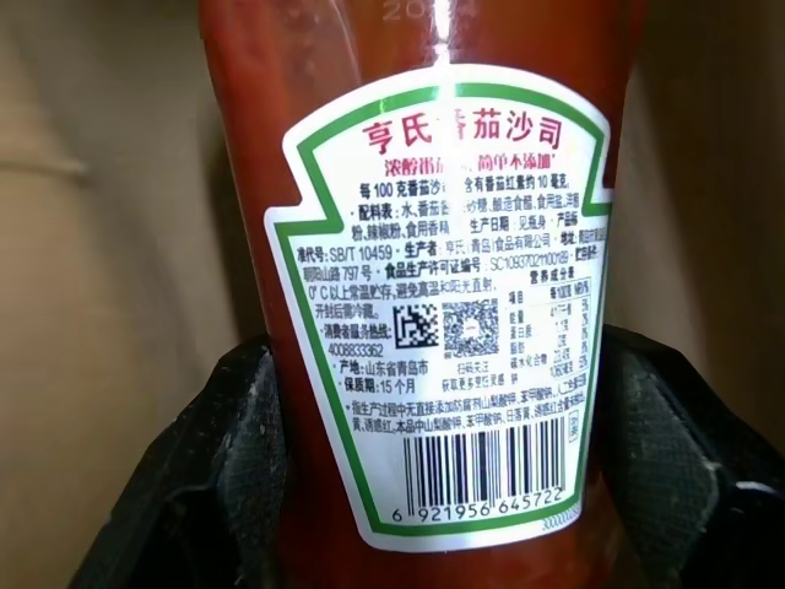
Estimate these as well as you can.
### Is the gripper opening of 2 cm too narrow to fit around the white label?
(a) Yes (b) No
(a) Yes

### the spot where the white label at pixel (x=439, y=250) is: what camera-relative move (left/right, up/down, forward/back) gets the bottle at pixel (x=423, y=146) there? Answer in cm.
Right by 0.2 cm, then down by 1.3 cm, then forward by 0.2 cm

